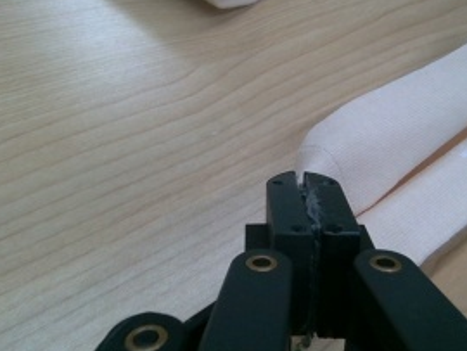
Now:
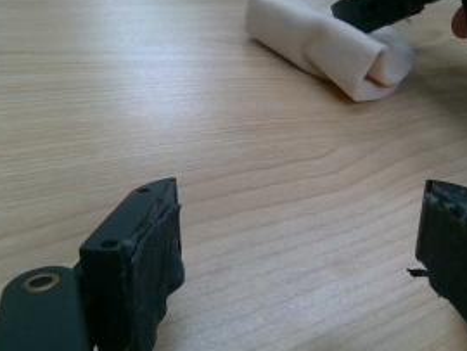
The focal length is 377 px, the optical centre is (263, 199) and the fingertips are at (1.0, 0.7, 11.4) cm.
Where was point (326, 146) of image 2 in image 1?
[182, 68]
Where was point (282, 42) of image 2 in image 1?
out of view
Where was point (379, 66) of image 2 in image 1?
out of view
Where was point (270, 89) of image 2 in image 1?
[124, 15]
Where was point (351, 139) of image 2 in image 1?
[214, 56]
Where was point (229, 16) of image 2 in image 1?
out of view
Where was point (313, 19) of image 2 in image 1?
out of view
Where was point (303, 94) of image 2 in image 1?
[162, 15]
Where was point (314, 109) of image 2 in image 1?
[173, 29]
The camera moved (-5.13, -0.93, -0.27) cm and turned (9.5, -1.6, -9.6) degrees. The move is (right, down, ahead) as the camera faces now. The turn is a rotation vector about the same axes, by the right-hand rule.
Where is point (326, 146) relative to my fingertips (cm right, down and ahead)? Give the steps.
Match in image 1: (182, 68)
Lens distortion: small
Without the rotation = (182, 68) rotated by (-9.5, 1.6, 9.6) degrees = (213, 125)
Parallax in x = 213 - 326 = -113 px
Pixels from centre = 213 - 263 = -50 px
Depth = (focal length * move right - pixels from centre * move ahead) / parallax = (377 * (-5.13) - (-50) * (-0.27)) / (-113) = (-1934.01 - 13.5) / (-113) = -1947.51 / (-113) = 17.2 cm
Right of the camera = (x - centre x) * depth / focal length = (326 - 263) * 17.2 / 377 = 2.9 cm
Down from the camera = (y - centre y) * depth / focal length = (146 - 199) * 17.2 / 377 = -2.4 cm
From the fingertips = (right, down, depth) - fingertips = (2.9, -2.4, 17.2) - (1.0, 0.7, 11.4) = (1.9, -3.1, 5.8) cm
If I closed now, would that point be between the fingertips? no
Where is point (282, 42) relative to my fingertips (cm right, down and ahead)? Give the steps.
Match in image 1: out of view, so can't triangulate
Depth ~ 20.3 cm
Right of the camera = (x - centre x) * depth / focal length = (282 - 263) * 20.3 / 377 = 1.0 cm
Down from the camera = (y - centre y) * depth / focal length = (42 - 199) * 20.3 / 377 = -8.5 cm
From the fingertips = (right, down, depth) - fingertips = (1.0, -8.5, 20.3) - (1.0, 0.7, 11.4) = (0.0, -9.2, 8.9) cm
If I closed now, would that point be between the fingertips? no
